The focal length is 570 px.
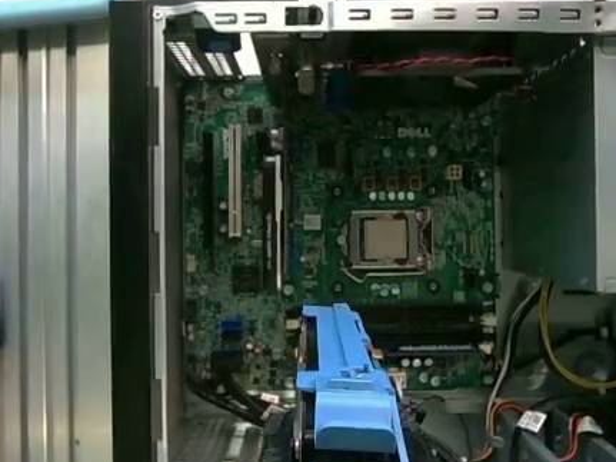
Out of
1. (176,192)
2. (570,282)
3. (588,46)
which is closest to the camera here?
(588,46)

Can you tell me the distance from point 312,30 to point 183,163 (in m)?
0.19

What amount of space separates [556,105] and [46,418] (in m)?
0.45

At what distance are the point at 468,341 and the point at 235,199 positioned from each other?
0.21 metres

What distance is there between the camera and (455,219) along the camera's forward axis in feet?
1.46

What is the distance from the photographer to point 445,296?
44.7 cm

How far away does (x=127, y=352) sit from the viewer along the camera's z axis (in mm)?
288

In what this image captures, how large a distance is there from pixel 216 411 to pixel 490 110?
32.4 cm

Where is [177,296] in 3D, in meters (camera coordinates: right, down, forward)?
(-0.098, 0.049, 0.428)

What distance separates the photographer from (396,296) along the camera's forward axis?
446 millimetres

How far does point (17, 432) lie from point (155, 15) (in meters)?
0.36

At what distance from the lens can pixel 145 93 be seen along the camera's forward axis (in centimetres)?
28.8

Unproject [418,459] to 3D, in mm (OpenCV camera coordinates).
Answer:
(24, 50, 124)

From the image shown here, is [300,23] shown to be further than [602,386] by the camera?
No

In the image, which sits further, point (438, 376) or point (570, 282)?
point (438, 376)

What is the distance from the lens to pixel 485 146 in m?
0.45

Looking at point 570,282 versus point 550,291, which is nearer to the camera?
point 570,282

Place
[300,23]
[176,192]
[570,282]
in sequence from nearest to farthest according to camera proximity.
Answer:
[300,23]
[570,282]
[176,192]

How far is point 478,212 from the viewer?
44.6 cm

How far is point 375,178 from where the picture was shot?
0.44 m

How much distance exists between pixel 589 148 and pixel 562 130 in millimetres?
35

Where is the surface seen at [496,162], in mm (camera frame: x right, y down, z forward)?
(152, -55, 452)

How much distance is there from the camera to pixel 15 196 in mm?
459
